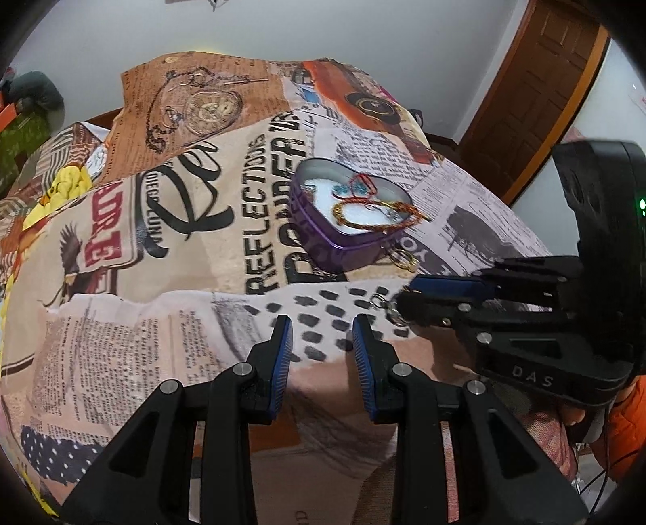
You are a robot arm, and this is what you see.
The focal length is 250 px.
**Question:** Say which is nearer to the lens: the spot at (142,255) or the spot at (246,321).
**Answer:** The spot at (246,321).

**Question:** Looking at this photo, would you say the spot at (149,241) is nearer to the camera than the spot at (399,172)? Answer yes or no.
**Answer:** Yes.

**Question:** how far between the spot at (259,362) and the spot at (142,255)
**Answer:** 15.3cm.

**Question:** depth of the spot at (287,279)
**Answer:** 15.4cm.

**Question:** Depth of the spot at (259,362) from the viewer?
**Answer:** 8.4cm.

